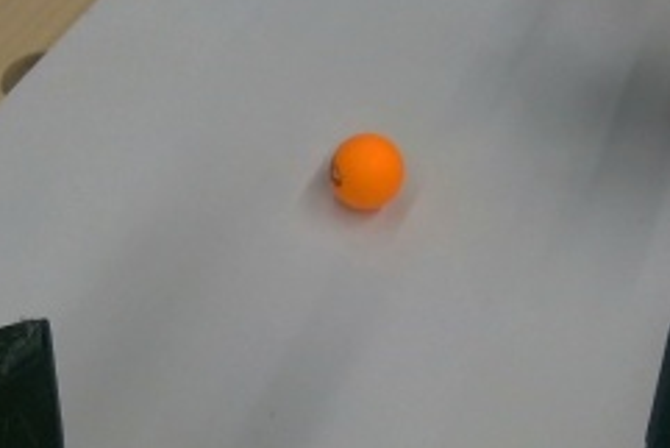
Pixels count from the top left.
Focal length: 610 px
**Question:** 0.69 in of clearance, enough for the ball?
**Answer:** Nope

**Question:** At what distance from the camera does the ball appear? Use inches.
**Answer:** About 12.3 in

